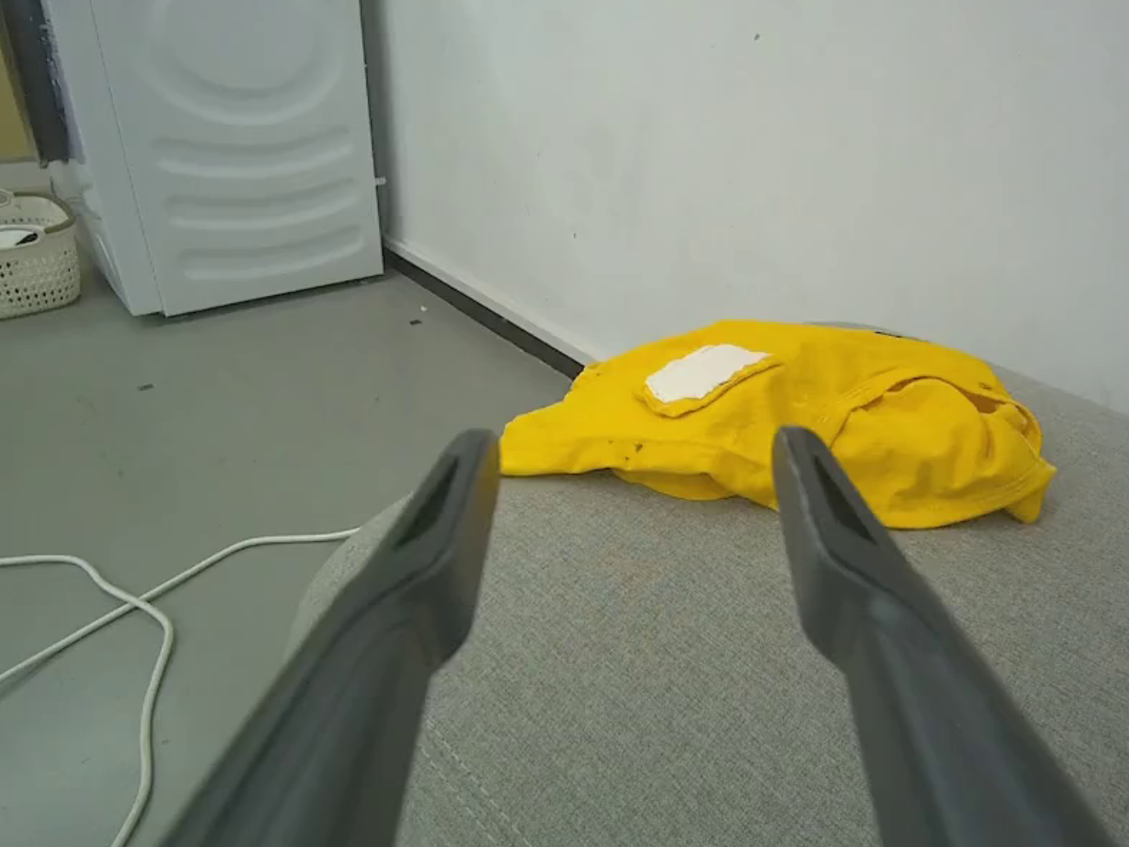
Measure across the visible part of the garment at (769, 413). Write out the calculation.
True span ≈ 27.2 cm
Opposite edges: (571, 387), (1040, 450)
Apparent span = sqrt((1040 - 571)^2 + (450 - 387)^2) = 473 px
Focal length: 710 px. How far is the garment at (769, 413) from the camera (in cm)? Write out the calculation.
Depth = focal length * true span / apparent span = 710 * 27.2 / 473 = 40.8 cm
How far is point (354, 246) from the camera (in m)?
1.434
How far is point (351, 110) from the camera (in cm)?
132.5
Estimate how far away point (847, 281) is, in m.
0.794
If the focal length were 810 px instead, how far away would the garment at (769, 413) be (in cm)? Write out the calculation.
Depth = focal length * true span / apparent span = 810 * 27.2 / 473 = 46.6 cm
